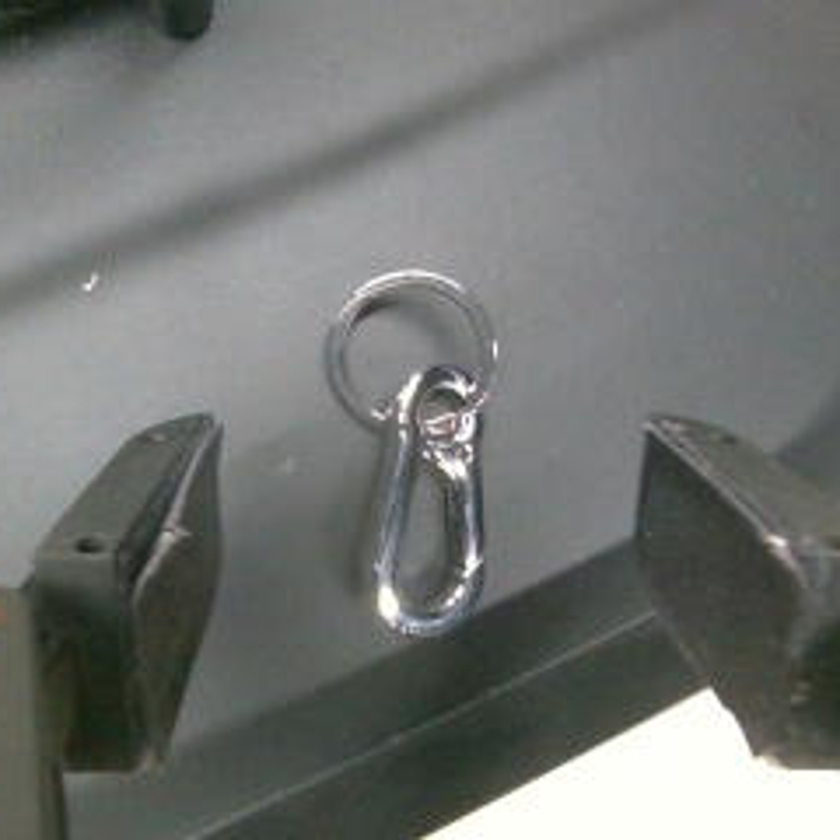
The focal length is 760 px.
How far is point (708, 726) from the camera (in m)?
0.15
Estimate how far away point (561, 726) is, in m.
0.13
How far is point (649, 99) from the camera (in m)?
0.15
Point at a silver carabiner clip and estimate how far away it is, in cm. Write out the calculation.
Pixel: (435, 442)
Endpoints: (411, 271), (411, 635)
Apparent size = 635 - 271 = 364 px
Actual size ≈ 7.0 cm
Distance = focal length * actual size / apparent size = 760 * 7.0 / 364 = 14.6 cm
